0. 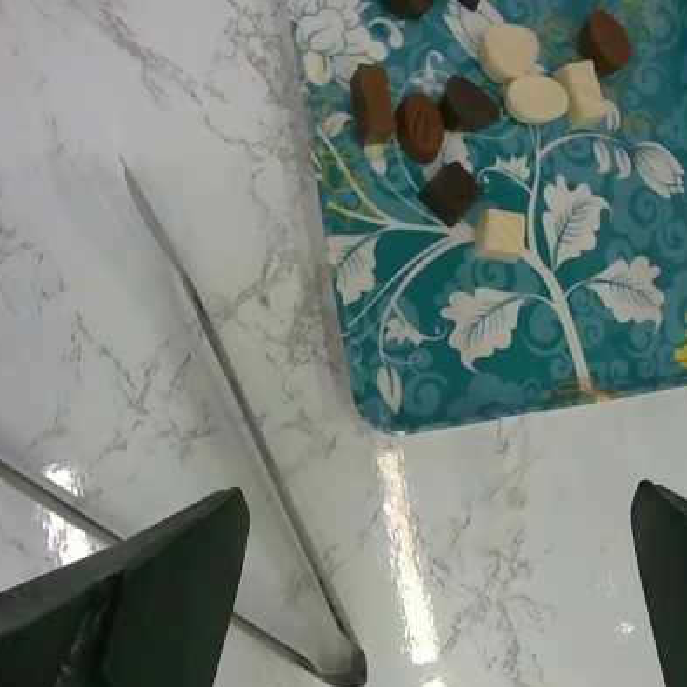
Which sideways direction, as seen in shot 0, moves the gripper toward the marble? Right
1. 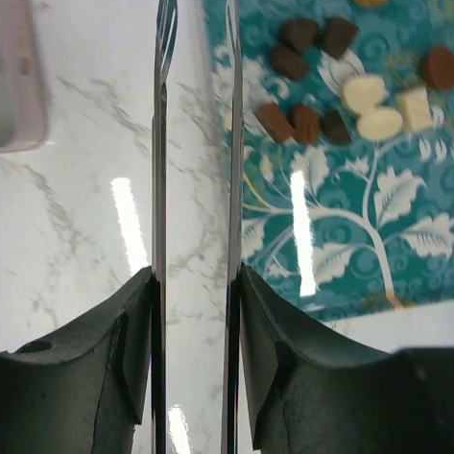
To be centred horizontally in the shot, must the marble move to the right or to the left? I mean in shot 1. Right
